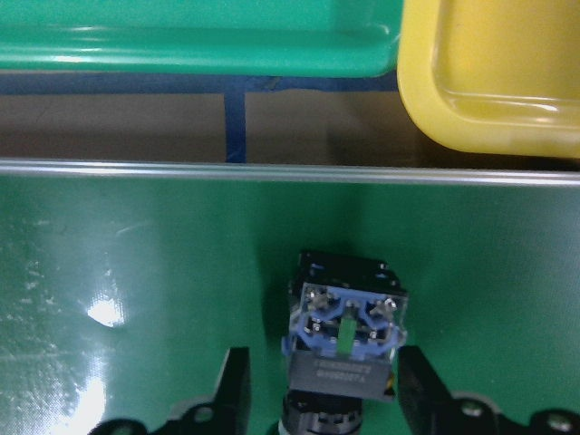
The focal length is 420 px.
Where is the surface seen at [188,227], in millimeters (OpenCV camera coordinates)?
(-36, 3, 148)

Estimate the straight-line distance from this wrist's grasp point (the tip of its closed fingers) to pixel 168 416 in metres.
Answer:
0.066

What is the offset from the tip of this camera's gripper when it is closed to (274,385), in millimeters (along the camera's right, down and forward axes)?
(-19, 9, 6)

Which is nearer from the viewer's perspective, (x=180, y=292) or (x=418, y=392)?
(x=418, y=392)

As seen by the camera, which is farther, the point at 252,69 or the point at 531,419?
the point at 252,69

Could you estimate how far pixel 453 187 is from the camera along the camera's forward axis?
14.5 centimetres

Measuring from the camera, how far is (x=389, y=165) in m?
0.213

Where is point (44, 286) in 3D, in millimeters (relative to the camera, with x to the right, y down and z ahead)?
(-91, 25, 154)

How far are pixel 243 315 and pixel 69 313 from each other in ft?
0.213

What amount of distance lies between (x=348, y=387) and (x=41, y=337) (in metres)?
0.117

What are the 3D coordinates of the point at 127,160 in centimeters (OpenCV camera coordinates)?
(-8.2, -2.8, 21.1)

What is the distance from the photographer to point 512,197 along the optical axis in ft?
0.479

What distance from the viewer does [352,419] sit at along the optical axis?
14.1 cm

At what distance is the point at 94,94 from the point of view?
20.4cm

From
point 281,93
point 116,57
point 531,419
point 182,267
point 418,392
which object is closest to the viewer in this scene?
point 531,419

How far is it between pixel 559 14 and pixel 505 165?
74 mm

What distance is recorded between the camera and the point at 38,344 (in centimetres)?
16.1

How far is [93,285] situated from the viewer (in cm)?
15.4

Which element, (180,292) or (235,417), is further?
(180,292)

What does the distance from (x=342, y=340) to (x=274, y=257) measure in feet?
0.123

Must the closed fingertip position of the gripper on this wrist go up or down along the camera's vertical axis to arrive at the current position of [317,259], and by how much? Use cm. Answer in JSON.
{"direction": "up", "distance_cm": 4.3}

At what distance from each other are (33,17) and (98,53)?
4.8cm

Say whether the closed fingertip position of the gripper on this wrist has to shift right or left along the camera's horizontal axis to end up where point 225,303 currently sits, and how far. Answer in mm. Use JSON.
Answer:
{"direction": "left", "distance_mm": 36}

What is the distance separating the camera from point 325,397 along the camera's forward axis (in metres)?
0.142

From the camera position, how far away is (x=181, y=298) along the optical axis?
15.6cm

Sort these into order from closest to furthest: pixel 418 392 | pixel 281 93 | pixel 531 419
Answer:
pixel 531 419, pixel 418 392, pixel 281 93

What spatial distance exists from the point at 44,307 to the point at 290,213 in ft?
0.323
